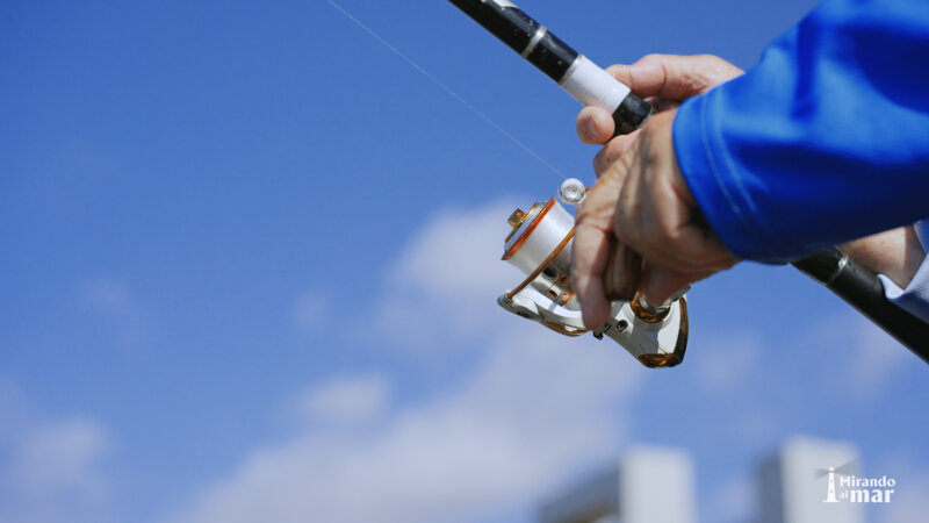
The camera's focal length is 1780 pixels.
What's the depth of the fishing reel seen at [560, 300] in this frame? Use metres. About 1.008m.
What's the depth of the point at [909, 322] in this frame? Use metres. About 0.963m.
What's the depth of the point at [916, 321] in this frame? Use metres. About 0.959m.
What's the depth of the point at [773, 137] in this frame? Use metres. About 0.678m.
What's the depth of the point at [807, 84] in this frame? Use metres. About 0.679m.
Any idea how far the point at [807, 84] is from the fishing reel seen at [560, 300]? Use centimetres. About 35.0cm.
